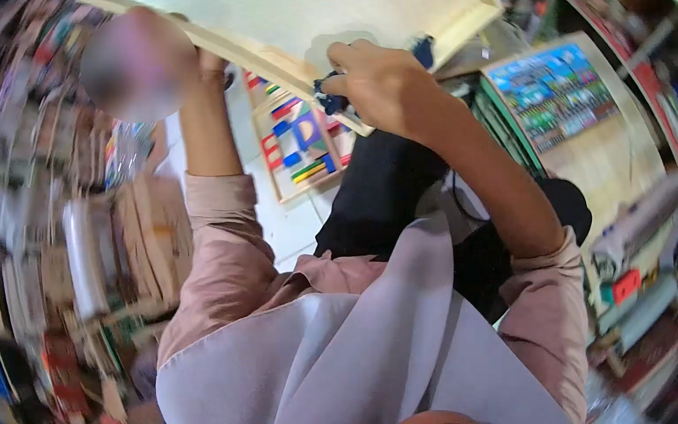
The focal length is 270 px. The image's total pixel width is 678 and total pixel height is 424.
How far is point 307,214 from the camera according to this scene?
0.922 meters

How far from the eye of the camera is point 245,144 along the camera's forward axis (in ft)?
3.385

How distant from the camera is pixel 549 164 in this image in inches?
16.29

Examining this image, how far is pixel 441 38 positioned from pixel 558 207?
35.8cm

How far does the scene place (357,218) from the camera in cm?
46.8

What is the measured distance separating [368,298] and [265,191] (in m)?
0.817

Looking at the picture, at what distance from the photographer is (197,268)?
24.6 centimetres

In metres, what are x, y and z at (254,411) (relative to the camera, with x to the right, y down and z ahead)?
(-0.056, 0.124, 0.131)

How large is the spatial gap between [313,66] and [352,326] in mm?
263

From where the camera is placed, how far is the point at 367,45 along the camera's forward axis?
219 millimetres

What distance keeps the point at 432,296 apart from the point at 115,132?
1.792m

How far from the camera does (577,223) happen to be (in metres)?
0.330

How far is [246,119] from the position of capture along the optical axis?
3.296 ft

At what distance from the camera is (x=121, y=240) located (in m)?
1.012

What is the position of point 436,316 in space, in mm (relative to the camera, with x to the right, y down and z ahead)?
(80, 87, 204)

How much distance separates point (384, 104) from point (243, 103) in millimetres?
969

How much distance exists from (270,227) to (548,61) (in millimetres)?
992

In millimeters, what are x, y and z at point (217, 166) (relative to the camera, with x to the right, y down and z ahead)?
(-137, -51, 283)
